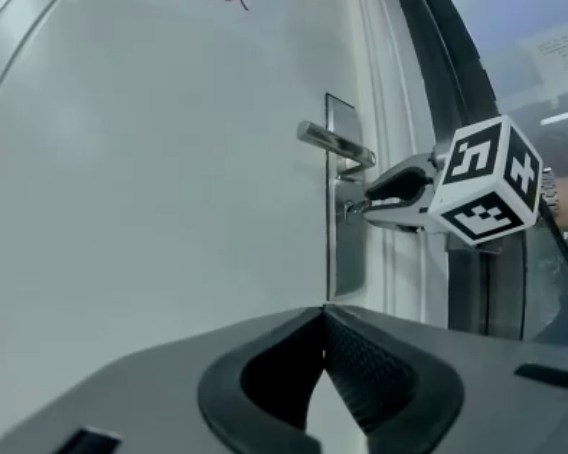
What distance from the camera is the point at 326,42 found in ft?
1.090

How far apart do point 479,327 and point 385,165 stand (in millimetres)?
528

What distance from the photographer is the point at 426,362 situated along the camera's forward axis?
55 millimetres

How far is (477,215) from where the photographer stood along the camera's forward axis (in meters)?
0.127

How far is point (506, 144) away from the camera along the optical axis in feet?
0.319

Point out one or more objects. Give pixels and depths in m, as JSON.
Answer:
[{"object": "white door", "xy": [144, 195], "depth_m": 0.200}]

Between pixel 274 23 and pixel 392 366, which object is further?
pixel 274 23

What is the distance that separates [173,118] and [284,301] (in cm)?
24.8

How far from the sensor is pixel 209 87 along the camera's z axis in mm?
231

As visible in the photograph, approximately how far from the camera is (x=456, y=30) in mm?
450

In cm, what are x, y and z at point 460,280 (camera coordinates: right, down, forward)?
(43.7, 14.9, 44.1)

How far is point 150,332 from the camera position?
195 mm

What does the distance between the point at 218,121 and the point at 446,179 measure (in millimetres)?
248

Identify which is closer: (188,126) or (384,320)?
(384,320)

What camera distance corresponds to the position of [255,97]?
0.261 meters

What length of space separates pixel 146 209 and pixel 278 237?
14.9cm

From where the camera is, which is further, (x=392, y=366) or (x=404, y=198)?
(x=404, y=198)

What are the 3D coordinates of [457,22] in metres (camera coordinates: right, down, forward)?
(0.627, -0.759, 0.437)
